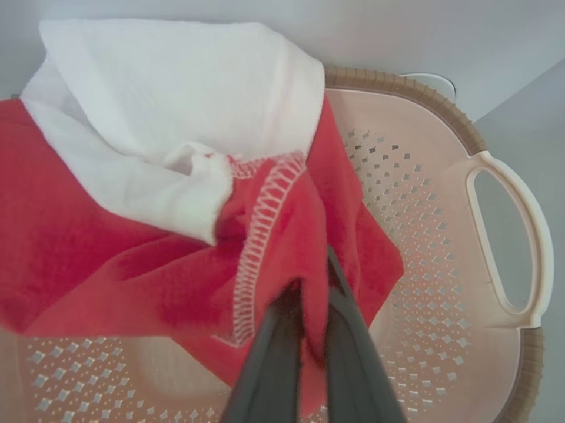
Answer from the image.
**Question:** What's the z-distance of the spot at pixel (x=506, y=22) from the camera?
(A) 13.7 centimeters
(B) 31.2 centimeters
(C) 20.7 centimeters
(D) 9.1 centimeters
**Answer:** (A) 13.7 centimeters

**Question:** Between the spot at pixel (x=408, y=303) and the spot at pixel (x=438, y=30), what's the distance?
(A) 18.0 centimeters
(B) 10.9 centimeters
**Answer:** (A) 18.0 centimeters

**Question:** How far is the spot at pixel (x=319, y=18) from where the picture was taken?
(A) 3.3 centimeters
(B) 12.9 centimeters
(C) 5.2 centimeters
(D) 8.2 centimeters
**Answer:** (B) 12.9 centimeters

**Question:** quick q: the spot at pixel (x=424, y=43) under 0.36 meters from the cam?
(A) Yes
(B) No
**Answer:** (A) Yes

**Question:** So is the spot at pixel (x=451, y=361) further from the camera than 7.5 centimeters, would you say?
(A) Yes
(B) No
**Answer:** (A) Yes

